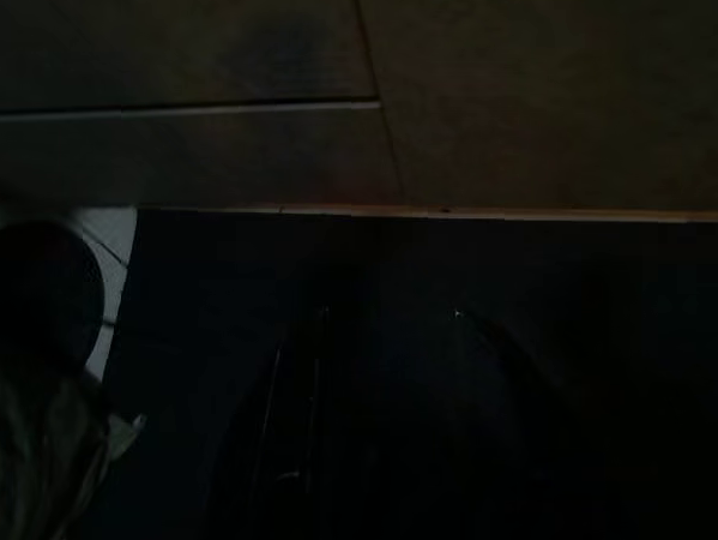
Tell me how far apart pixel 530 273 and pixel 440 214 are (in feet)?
0.504

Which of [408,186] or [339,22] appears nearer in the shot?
[339,22]

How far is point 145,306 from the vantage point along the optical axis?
0.794 meters

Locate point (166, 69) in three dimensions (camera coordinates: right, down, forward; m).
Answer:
(-0.158, -0.164, 0.391)

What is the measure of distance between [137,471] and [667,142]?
31.46 inches

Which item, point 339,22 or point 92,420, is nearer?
point 339,22

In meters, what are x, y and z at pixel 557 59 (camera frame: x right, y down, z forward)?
(0.140, -0.148, 0.339)

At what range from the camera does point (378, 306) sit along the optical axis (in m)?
0.719

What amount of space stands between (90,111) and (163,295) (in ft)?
1.246

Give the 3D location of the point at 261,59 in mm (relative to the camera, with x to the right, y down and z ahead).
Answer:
(-74, -162, 369)

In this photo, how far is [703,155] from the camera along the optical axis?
1.480 ft

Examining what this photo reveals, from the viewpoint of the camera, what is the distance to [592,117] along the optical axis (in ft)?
1.330

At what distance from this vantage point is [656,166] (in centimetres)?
48.0

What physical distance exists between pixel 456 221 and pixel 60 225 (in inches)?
27.07

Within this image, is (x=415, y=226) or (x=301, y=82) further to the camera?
(x=415, y=226)

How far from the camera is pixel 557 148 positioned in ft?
1.511

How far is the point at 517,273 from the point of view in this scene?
693 millimetres

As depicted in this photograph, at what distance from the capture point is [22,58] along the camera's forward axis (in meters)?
0.398

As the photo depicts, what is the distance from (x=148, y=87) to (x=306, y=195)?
0.258 m

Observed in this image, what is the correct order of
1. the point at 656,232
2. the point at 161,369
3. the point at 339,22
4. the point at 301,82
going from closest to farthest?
the point at 339,22, the point at 301,82, the point at 656,232, the point at 161,369

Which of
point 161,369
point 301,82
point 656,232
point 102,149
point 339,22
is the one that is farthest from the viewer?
point 161,369

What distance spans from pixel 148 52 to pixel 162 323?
507mm

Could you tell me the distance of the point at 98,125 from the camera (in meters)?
0.495
